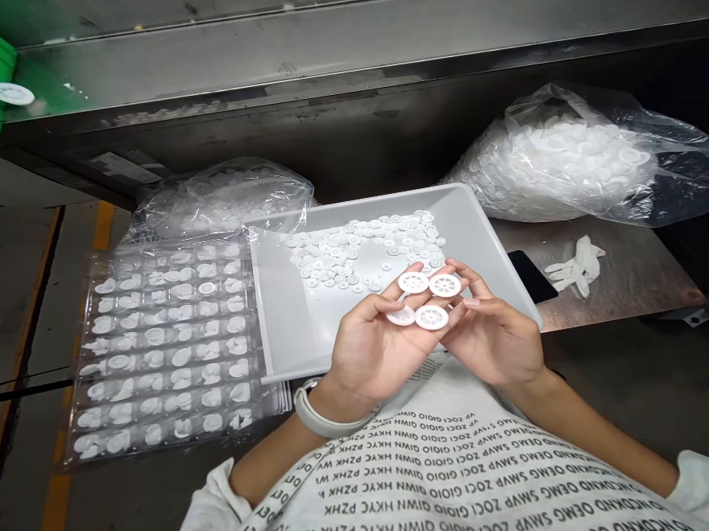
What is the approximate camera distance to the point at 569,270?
0.54 meters

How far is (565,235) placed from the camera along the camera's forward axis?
56.7 cm

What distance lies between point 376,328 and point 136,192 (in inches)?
24.39

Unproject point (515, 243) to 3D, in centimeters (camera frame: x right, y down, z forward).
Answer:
(37.3, -6.9, 57.5)

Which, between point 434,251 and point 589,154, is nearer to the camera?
point 589,154

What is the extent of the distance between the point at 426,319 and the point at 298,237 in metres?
0.46

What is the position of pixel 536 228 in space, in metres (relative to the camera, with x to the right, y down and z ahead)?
(0.429, -0.116, 0.578)

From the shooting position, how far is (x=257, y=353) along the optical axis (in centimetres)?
46.9

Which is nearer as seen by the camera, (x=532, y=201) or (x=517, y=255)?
(x=532, y=201)

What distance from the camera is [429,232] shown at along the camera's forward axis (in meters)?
0.58

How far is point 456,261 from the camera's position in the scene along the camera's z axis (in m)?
0.25

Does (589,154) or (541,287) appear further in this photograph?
(541,287)

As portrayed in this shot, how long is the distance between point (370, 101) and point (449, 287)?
17.66 inches

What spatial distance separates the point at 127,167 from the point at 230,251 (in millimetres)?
281

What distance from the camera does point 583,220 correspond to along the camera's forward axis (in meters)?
0.57

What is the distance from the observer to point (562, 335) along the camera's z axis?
1.17 meters

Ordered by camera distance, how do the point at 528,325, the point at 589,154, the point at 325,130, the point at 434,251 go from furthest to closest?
the point at 434,251 → the point at 325,130 → the point at 589,154 → the point at 528,325

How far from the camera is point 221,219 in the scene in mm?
527

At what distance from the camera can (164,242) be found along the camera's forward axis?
0.52 metres

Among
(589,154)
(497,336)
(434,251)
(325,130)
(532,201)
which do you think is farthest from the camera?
(434,251)

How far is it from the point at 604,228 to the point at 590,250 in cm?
9.7

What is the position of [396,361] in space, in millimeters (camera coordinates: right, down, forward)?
(33, 99, 205)

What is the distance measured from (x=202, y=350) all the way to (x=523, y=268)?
0.65 meters
